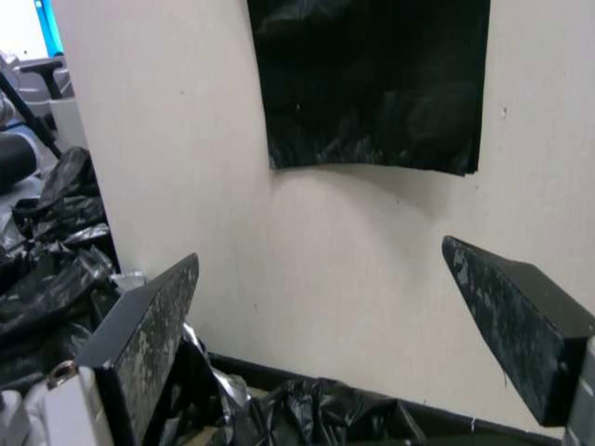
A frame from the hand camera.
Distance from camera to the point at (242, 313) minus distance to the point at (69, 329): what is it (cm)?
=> Along the optical axis, the point at (242, 313) is offset behind the point at (69, 329) by 13.2 cm.
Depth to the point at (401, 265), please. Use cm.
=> Seen from the camera, the point at (401, 265) lies at a depth of 48.1 cm.
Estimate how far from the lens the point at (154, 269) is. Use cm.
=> The range from the camera to the point at (154, 269) is 69.3 cm.
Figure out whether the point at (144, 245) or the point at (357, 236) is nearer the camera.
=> In this photo, of the point at (357, 236) and the point at (144, 245), the one closer to the camera is the point at (357, 236).
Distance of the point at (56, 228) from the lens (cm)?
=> The point at (56, 228) has a depth from the camera of 65.7 cm.
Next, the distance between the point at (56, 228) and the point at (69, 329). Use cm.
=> The point at (56, 228) and the point at (69, 329) are 24.6 cm apart.
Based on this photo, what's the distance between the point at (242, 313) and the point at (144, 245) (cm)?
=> The 3D distance between the point at (242, 313) and the point at (144, 245) comes to 25.9 cm.
